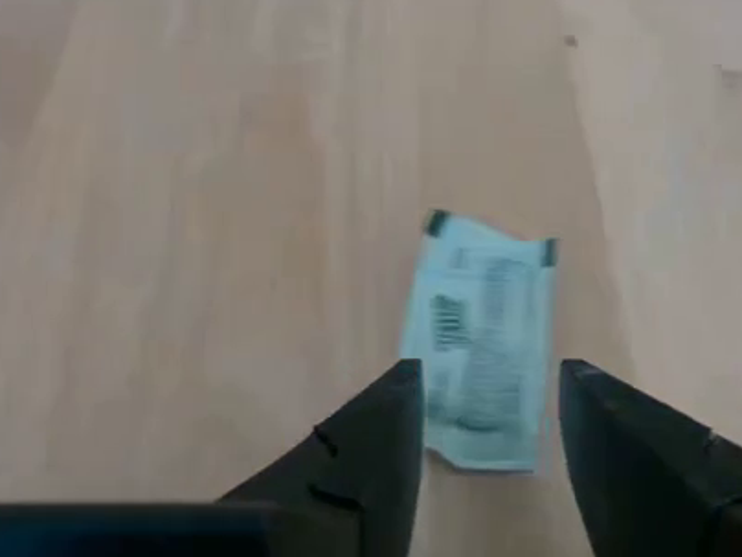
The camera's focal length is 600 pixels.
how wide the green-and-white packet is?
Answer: 3.4 centimeters
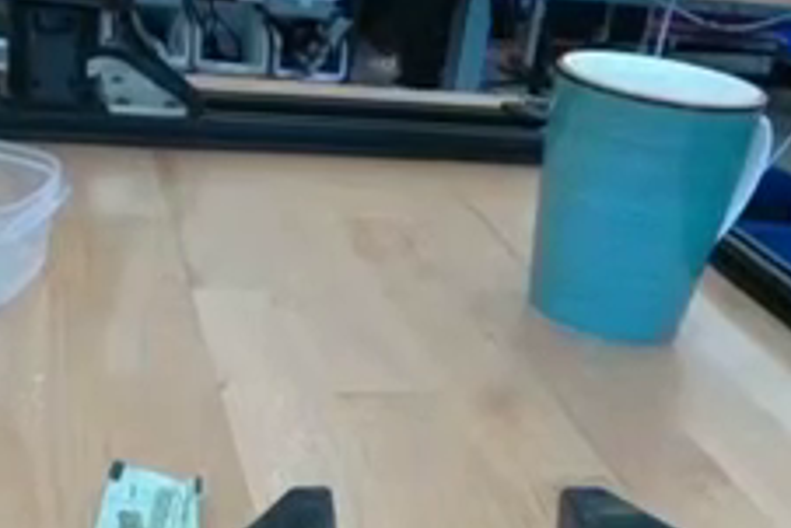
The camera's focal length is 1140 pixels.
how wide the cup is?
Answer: 8.8 centimeters
